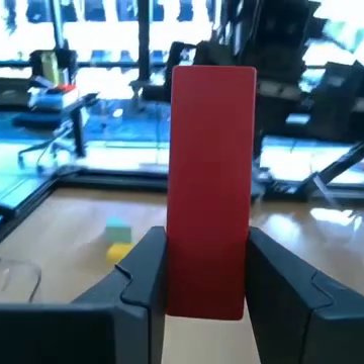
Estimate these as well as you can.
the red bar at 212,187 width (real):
1 inch
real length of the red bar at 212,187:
3 inches
